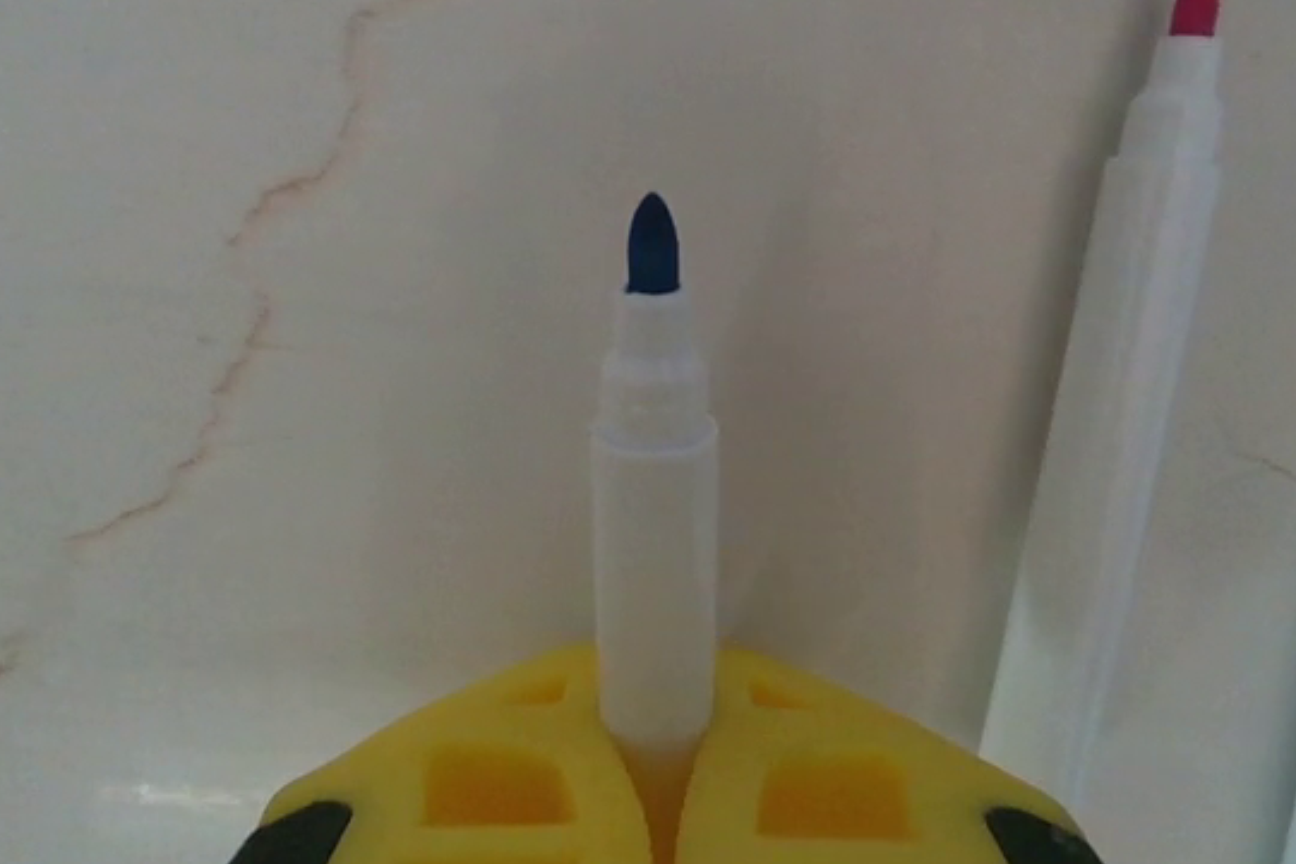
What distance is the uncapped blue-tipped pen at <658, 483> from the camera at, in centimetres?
6.9
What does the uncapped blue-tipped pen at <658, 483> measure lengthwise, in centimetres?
4.5
